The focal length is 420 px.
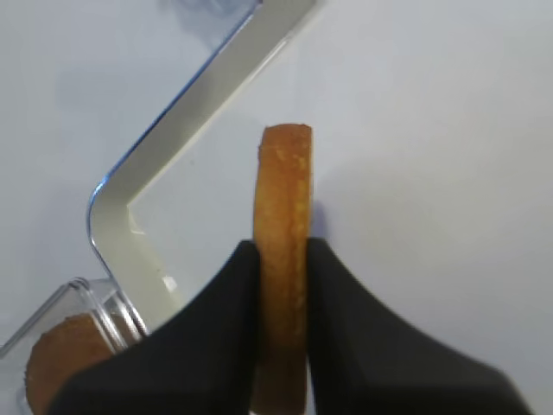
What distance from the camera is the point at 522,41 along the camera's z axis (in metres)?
0.188

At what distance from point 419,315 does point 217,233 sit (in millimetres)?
118

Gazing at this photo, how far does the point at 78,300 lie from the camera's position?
240 millimetres

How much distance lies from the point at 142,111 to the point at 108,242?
8.6cm

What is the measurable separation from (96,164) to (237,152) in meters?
0.110

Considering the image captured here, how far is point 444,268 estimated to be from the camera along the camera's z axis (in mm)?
201

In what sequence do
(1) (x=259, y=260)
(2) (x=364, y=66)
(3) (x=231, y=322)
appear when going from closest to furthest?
(3) (x=231, y=322)
(1) (x=259, y=260)
(2) (x=364, y=66)

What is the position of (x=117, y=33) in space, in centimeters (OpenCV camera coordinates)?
(-10.6, -10.2, 28.2)

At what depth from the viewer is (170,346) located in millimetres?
66

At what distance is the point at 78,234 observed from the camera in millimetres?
295

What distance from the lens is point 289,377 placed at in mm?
107

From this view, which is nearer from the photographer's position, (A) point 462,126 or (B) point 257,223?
(B) point 257,223

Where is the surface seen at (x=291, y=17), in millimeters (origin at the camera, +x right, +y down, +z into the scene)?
(8, -90, 225)

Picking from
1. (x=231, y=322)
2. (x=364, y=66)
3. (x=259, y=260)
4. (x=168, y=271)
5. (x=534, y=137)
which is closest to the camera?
(x=231, y=322)

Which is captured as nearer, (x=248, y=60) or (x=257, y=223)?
(x=257, y=223)

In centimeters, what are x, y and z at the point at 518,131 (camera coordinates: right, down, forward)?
(10.6, -2.5, 18.9)

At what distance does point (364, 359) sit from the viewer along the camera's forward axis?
6.1cm

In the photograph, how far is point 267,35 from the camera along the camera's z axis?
8.91 inches

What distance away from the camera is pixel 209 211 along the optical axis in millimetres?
252

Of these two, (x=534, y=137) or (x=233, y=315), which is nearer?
(x=233, y=315)

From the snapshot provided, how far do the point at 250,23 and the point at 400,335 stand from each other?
18.5 centimetres

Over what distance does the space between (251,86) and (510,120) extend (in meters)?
0.132

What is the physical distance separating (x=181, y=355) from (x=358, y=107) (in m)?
0.177
